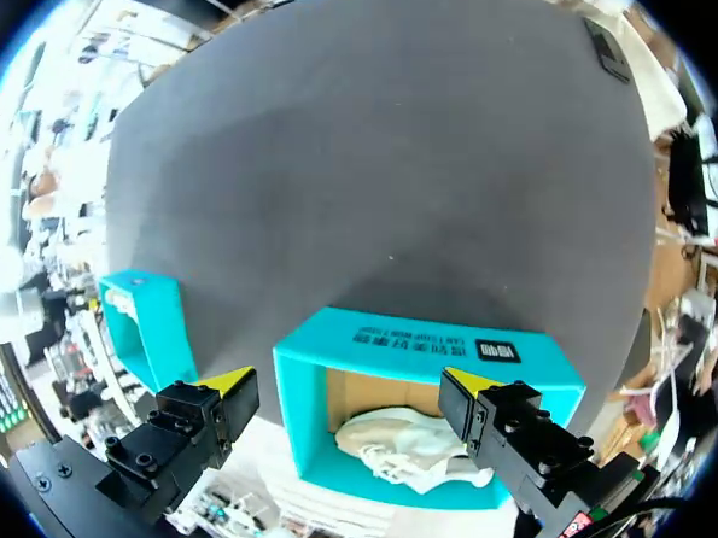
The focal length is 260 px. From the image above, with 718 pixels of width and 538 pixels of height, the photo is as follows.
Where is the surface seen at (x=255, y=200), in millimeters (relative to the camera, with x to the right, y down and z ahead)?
(-179, -119, 406)

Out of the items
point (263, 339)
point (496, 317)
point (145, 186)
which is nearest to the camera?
point (496, 317)

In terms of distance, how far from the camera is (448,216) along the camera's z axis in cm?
32.4

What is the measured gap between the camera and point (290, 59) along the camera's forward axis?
1.103 feet

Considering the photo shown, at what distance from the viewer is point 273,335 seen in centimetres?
45.0

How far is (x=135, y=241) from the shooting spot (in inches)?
22.43

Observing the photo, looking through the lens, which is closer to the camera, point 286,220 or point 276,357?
point 276,357

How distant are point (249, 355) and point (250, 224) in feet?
0.891

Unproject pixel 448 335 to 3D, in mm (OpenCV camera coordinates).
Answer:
(118, 87, 313)

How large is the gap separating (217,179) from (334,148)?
251 mm

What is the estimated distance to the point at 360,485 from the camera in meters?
0.330

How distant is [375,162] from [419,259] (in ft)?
0.493

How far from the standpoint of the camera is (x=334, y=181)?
1.181ft

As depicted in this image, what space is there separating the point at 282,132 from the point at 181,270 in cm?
40.2

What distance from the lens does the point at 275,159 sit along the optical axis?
38.1 centimetres

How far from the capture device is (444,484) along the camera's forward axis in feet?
1.051

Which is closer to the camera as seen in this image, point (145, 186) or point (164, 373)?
point (164, 373)
